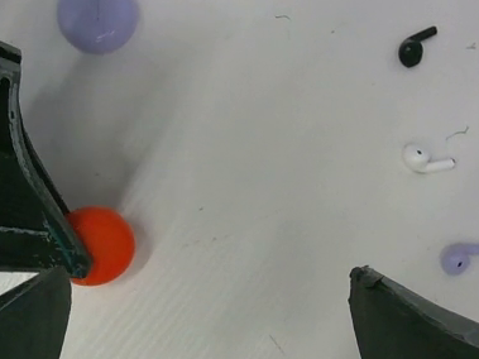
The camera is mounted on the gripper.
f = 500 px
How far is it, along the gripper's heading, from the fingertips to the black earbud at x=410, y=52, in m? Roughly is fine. approximately 0.20 metres
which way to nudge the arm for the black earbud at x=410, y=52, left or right right
